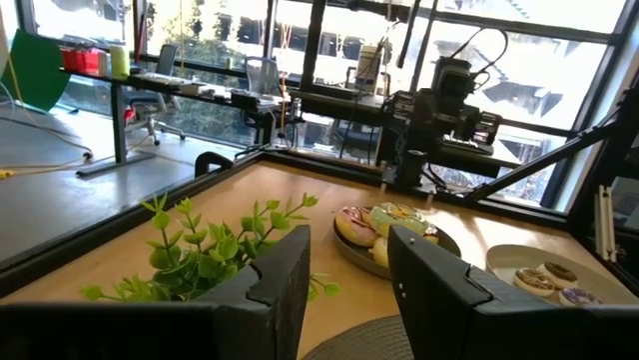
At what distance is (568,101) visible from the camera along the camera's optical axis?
2.669 metres

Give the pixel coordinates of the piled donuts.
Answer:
[384, 229]

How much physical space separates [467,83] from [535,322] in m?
0.593

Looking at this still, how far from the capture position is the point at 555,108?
2.707 m

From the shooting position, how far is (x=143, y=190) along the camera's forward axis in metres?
2.587

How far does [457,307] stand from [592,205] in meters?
0.815

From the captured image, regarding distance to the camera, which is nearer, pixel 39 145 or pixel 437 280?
pixel 437 280

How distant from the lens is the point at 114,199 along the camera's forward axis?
2365 millimetres

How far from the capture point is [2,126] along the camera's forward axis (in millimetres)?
3403

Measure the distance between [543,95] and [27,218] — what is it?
3869 millimetres

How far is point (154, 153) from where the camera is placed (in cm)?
344.8

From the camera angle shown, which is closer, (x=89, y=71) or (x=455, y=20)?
(x=89, y=71)

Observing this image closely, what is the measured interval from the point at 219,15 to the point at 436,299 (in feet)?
13.104

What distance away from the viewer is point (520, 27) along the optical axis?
2622 millimetres

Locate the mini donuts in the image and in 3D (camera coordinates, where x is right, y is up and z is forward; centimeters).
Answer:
[545, 281], at (30.7, -13.4, 44.0)

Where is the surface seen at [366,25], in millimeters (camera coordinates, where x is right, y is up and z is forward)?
(308, 1093, 2227)

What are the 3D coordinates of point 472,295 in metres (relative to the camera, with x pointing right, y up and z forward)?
(0.029, -0.021, 0.061)

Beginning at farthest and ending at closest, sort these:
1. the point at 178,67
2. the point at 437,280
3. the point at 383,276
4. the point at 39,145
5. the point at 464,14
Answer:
the point at 178,67 → the point at 39,145 → the point at 464,14 → the point at 383,276 → the point at 437,280

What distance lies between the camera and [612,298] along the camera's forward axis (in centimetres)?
45.2
